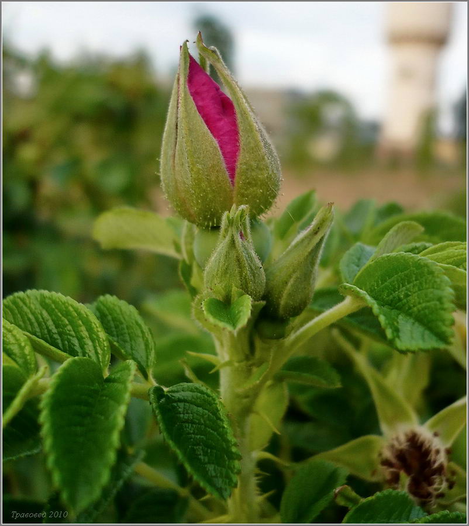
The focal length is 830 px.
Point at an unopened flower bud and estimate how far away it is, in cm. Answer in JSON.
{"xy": [215, 146], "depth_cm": 14.3}
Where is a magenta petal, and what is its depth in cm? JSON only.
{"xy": [215, 113], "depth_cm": 14.6}
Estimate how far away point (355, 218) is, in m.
0.213
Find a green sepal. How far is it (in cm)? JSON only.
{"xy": [251, 145], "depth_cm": 14.3}
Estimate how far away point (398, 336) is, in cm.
12.7
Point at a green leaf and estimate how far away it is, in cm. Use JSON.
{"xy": [83, 427], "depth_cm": 12.2}
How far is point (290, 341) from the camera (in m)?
0.148
